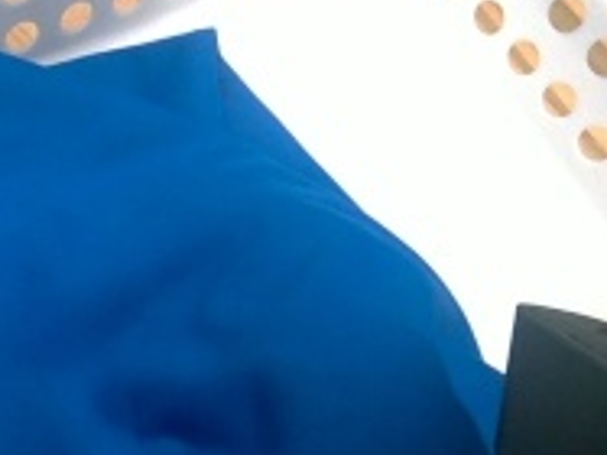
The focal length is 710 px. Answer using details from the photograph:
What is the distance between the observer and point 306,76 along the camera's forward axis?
0.193 meters

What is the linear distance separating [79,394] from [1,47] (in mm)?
86

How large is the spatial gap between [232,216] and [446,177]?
3.27 inches

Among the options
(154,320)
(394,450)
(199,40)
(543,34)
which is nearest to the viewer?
(394,450)

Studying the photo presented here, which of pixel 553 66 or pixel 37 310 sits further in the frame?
pixel 553 66

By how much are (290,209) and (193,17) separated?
3.39 inches

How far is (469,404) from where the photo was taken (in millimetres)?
100

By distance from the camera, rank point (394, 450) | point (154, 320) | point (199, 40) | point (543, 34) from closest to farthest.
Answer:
point (394, 450) → point (154, 320) → point (199, 40) → point (543, 34)

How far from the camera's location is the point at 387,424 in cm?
9.7

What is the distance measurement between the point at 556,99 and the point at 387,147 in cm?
4.2

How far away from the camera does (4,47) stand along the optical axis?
0.152m

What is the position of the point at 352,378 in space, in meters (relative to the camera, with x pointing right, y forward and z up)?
(0.007, 0.112, -0.024)

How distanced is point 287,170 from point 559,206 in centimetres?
8.0

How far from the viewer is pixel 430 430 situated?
97mm

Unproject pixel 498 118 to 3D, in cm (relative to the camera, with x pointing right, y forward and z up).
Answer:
(4.9, 20.1, 2.8)

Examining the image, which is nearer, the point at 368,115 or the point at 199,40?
the point at 199,40

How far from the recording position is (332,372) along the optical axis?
0.369 ft

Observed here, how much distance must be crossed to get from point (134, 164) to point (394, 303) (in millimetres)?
63

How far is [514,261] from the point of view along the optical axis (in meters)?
0.187

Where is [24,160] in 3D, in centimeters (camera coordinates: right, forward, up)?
(-5.7, 13.8, 1.4)

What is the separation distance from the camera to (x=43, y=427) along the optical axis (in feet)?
0.350

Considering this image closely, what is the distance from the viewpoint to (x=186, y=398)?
4.05 inches

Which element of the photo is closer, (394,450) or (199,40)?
(394,450)
